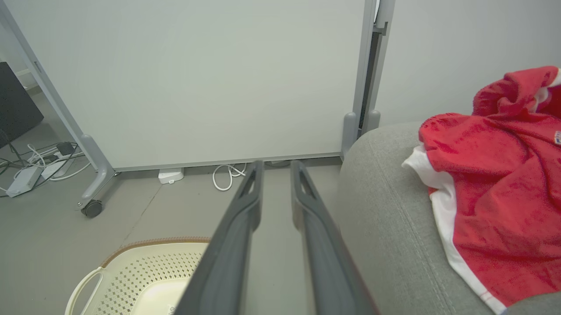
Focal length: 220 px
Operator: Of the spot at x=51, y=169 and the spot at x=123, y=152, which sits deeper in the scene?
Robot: spot at x=51, y=169
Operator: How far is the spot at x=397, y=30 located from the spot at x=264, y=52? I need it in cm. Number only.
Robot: 36.3
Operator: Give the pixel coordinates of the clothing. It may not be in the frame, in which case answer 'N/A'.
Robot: x=495, y=175
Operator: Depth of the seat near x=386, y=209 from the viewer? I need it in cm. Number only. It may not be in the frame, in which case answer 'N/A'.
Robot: 29.6
